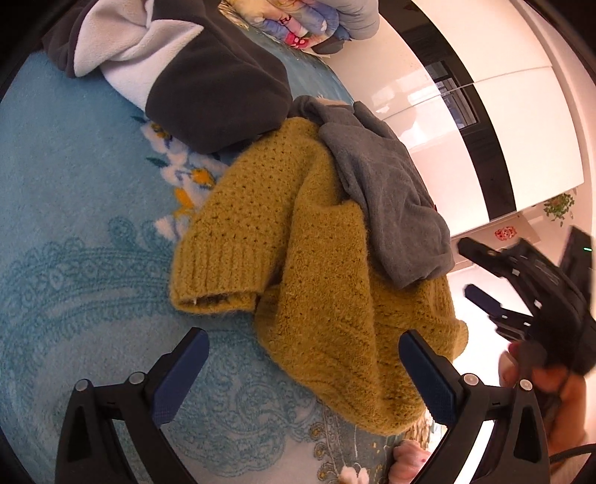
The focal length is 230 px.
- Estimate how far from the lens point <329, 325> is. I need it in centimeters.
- 15.5 centimeters
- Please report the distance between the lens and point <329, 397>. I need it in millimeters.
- 175 millimeters
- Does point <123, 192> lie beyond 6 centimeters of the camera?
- yes
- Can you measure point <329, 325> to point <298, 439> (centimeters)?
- 11.7 centimeters
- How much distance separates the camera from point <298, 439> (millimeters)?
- 160 millimeters
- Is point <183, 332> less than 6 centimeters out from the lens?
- no
